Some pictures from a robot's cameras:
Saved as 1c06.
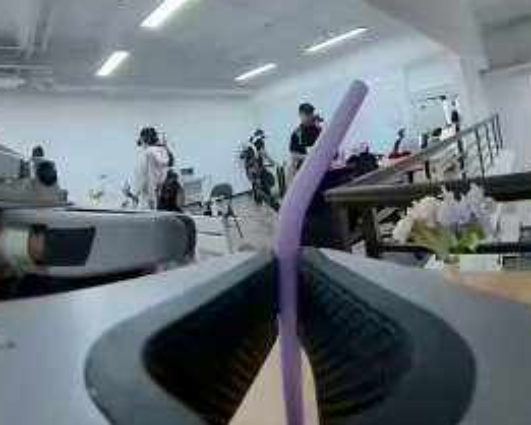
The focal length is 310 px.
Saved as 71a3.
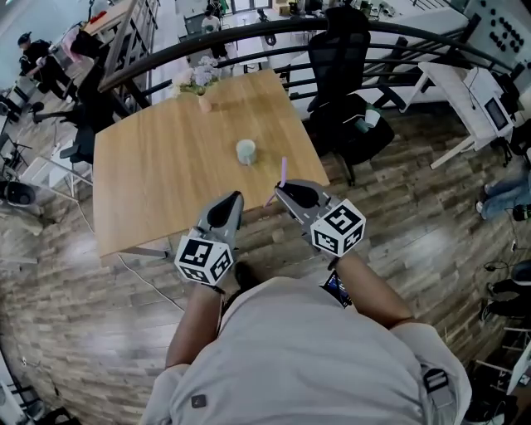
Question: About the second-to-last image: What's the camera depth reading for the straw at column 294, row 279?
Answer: Approximately 0.11m.

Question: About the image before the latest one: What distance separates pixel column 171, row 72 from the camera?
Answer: Depth: 6.20m.

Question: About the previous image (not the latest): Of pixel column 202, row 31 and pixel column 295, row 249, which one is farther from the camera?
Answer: Pixel column 202, row 31 is further.

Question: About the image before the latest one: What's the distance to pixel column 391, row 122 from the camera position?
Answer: 5.34m, roughly.

